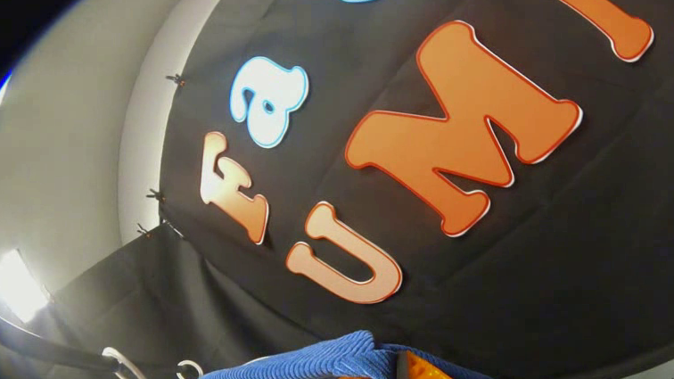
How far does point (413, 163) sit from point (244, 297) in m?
0.769

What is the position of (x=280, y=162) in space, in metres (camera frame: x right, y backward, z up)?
(-0.139, -0.691, 0.076)

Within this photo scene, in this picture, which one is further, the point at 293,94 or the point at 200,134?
the point at 200,134

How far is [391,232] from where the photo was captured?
588 millimetres

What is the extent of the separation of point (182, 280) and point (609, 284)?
1425 mm

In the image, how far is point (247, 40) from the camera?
25.89 inches

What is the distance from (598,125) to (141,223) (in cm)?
167.8

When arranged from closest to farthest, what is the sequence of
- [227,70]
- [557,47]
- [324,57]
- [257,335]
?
[557,47], [324,57], [227,70], [257,335]

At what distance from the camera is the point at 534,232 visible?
17.60 inches

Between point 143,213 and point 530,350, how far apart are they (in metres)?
1.651

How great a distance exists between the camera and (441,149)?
1.587 feet

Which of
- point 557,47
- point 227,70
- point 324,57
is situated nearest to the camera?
point 557,47

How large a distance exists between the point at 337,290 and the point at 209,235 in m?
0.520

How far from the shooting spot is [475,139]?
448mm

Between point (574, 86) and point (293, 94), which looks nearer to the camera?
point (574, 86)

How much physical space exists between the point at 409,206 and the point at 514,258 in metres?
0.254

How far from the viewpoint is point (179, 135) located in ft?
3.015

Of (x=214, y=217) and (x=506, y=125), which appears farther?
(x=214, y=217)

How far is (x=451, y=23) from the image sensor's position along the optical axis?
15.60 inches

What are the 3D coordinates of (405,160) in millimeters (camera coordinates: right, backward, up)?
(126, -525, 63)

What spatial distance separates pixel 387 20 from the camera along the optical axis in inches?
17.91

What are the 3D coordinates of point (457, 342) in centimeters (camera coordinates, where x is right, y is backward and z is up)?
(32.0, -62.1, -47.0)

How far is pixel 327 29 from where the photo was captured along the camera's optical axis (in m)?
0.527
